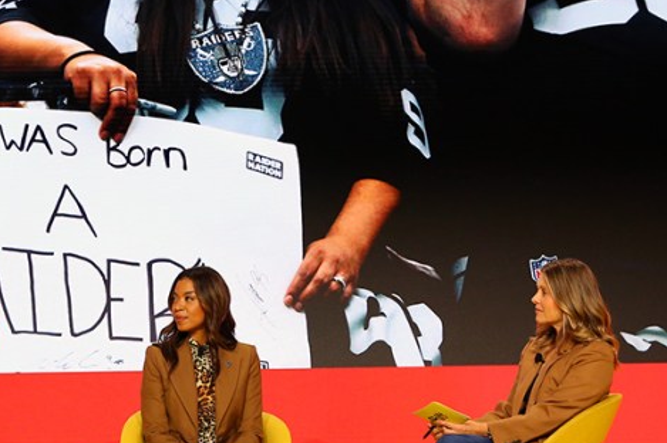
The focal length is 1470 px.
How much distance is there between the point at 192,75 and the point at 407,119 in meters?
0.74

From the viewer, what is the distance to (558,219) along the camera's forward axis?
4951 millimetres

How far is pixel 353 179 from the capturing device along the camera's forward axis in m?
4.90

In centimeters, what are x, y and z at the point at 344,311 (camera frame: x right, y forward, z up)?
(4, 485, -30)

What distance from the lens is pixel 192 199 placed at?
4880 millimetres

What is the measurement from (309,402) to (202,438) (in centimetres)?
74

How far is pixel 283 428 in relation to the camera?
4.22 m

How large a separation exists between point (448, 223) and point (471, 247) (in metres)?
0.11

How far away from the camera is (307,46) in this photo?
16.3 ft

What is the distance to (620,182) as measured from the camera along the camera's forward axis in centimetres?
498

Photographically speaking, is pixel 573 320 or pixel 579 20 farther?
pixel 579 20

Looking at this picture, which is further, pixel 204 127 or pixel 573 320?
pixel 204 127

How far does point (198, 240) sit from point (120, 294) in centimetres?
31

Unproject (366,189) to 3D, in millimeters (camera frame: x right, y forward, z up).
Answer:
(108, 4897, 107)

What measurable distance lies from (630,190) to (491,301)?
24.0 inches

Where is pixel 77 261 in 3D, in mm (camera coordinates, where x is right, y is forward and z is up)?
(-848, 4826, -135)

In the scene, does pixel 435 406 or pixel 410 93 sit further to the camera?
pixel 410 93

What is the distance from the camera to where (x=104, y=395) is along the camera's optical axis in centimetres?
478

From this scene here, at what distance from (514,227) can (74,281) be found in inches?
58.0

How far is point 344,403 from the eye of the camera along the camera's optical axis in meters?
4.82

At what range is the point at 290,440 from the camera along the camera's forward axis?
14.3ft
